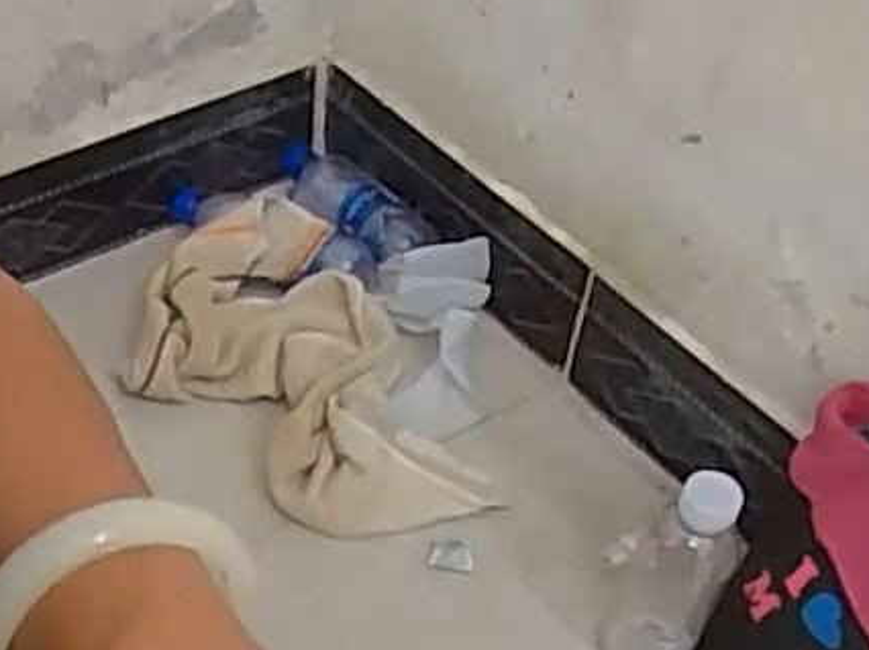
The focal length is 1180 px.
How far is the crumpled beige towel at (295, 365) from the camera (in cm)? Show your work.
Endpoints: (172, 244), (498, 506)
True span: about 32.5 cm
Apparent span = sqrt((498 - 172)^2 + (506 - 244)^2) = 418 px
Depth = focal length * true span / apparent span = 1180 * 32.5 / 418 = 91.7 cm
